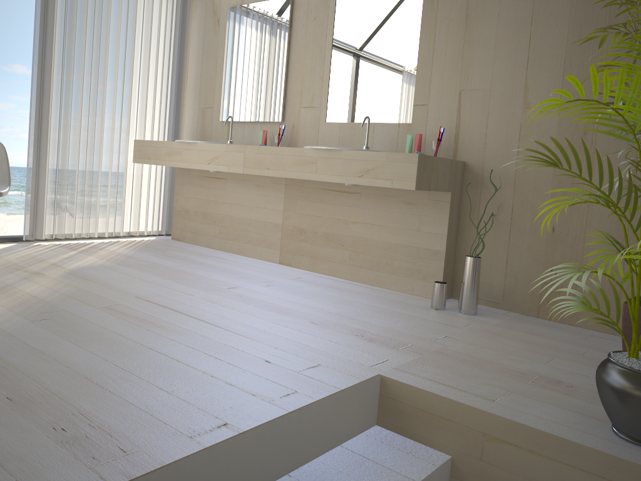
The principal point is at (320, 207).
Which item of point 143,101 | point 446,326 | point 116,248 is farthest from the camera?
point 143,101

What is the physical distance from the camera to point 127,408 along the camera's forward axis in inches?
56.0

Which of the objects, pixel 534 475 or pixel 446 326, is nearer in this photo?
pixel 534 475

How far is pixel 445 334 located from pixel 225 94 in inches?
106

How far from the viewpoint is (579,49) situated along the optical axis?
2.71m

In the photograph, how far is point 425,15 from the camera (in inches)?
127

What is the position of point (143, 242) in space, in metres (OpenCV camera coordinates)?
(-1.35, 0.27, 4.23)

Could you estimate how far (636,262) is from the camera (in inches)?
101

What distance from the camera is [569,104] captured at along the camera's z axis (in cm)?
274

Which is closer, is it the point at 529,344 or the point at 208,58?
the point at 529,344

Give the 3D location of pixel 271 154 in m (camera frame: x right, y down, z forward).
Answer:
(-0.29, -0.31, 3.27)

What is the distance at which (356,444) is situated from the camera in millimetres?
1687

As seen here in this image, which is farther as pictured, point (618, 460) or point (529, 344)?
point (529, 344)

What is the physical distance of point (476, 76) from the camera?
304cm

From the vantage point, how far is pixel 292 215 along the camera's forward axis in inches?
146

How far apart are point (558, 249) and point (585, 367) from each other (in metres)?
0.81

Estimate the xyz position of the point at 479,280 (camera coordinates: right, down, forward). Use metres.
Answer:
(0.79, 0.37, 2.77)

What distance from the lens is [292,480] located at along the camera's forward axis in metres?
1.46

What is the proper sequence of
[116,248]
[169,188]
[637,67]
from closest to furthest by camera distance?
1. [637,67]
2. [116,248]
3. [169,188]

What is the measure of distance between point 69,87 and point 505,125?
287 cm

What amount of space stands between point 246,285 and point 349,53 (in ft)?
5.39

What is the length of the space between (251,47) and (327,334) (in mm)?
2585

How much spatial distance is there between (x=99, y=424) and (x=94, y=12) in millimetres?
3353
